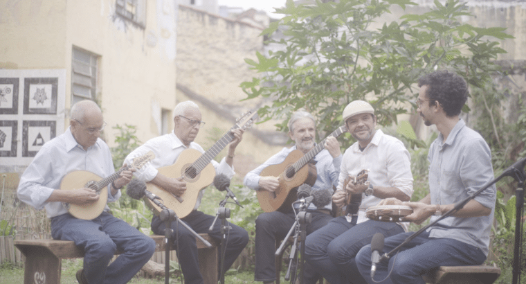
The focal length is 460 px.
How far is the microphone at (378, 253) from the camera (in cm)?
292.0
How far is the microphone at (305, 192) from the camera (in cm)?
364.3
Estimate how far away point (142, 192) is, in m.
3.83
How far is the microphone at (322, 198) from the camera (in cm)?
402.0
